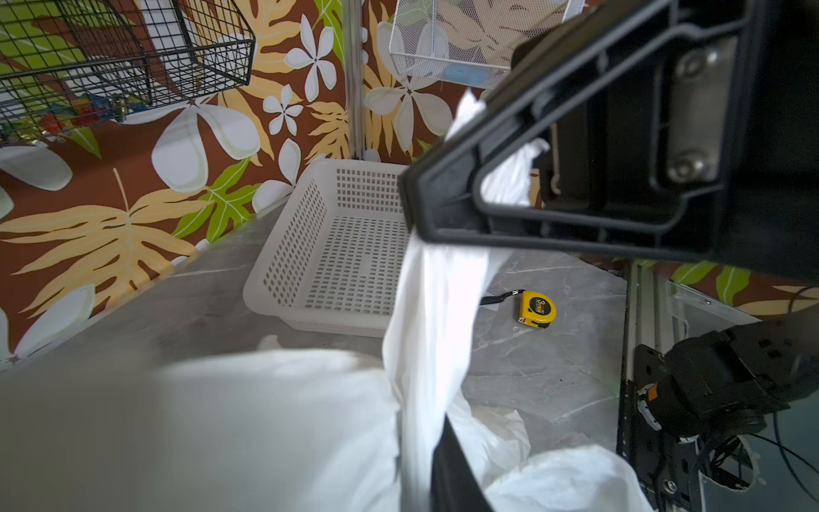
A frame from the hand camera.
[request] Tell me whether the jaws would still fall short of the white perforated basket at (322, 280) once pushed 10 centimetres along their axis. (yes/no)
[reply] yes
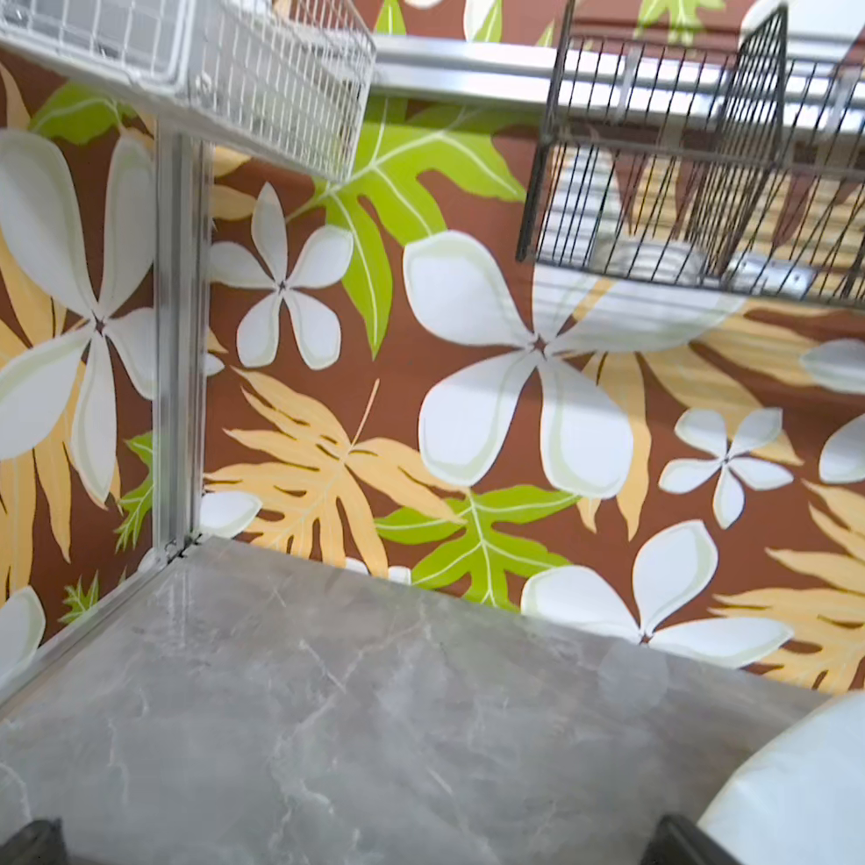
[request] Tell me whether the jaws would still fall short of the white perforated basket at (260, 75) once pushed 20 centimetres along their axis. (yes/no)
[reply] yes
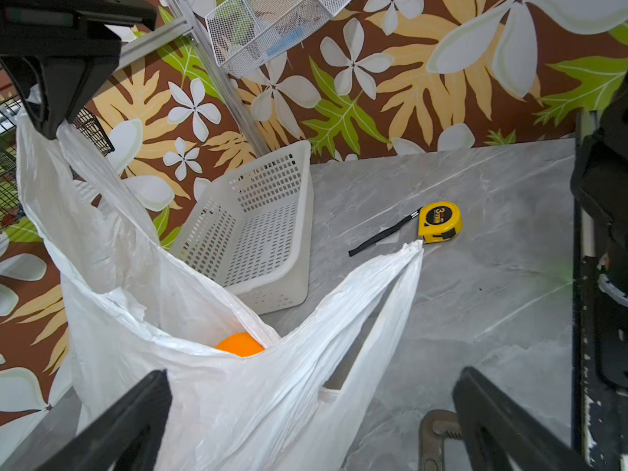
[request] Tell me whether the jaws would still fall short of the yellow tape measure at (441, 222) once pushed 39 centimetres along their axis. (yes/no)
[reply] no
